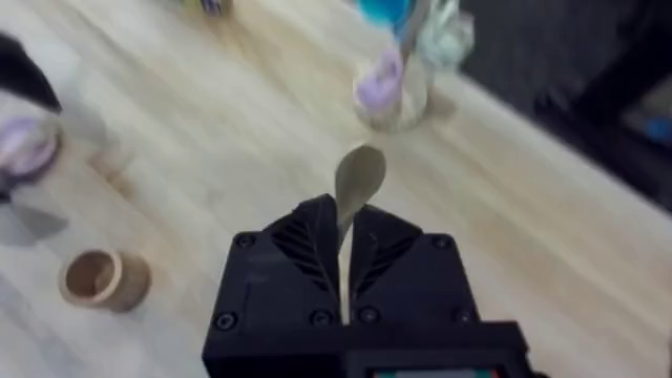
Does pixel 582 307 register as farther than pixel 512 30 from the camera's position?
No

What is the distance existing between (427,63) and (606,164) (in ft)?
4.272

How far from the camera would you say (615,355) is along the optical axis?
416 mm

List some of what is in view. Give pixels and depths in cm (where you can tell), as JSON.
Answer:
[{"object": "wooden spoon", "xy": [355, 189]}, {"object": "table", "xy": [242, 158], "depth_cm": 47.7}, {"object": "cup", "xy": [103, 280], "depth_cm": 38.9}]

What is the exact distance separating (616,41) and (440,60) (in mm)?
1741

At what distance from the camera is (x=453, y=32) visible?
37.4 centimetres

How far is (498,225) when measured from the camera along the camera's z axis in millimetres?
465

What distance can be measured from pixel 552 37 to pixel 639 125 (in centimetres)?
51.1

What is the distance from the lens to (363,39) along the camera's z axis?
55.5cm

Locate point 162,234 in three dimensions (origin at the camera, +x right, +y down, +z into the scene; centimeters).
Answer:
(-20.3, 5.8, 43.6)

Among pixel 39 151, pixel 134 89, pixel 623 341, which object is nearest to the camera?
pixel 623 341

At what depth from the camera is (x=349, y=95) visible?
0.520 m

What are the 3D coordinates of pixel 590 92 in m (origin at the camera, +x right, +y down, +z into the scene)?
(0.928, -0.337, 1.423)

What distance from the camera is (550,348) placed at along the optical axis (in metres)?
0.415

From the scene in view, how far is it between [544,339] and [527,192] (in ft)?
0.566

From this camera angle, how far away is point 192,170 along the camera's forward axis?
0.467 meters

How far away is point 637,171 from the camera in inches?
53.81

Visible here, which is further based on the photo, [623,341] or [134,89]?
[134,89]
